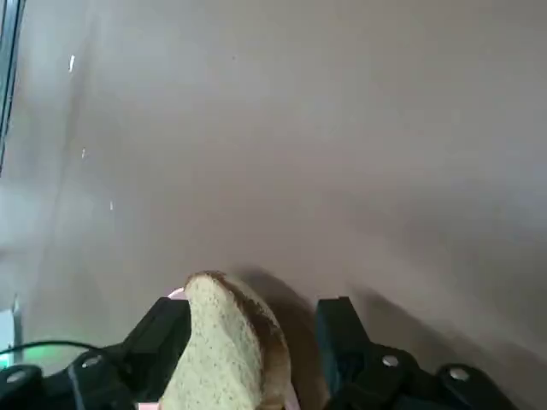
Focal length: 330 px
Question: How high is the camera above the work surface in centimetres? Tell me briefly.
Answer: The camera is at 17.4 cm.

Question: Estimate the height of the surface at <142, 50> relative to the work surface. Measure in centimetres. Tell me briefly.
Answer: It's 0.0 cm up.

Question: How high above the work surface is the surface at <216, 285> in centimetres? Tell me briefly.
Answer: It's 5.2 cm up.

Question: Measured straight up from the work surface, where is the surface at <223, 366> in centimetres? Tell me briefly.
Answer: It's 5.4 cm up.

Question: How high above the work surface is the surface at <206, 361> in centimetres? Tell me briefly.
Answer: It's 5.3 cm up.

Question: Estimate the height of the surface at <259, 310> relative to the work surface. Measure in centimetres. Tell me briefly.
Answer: It's 4.5 cm up.

